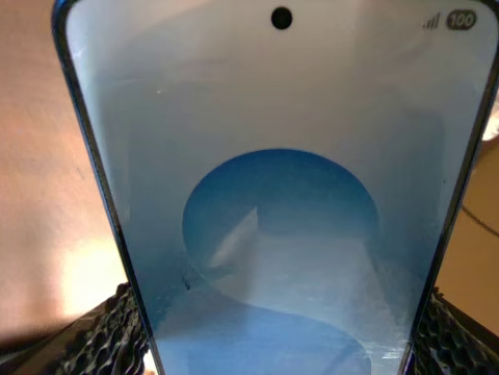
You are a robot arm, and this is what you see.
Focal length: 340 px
Q1. For alignment with the phone located at (x=282, y=116), how much vertical motion in the tool frame does the gripper need?
A1. 57 millimetres up

Q2. What is the depth value of the phone located at (x=282, y=116)?
A2. Roughly 63 millimetres

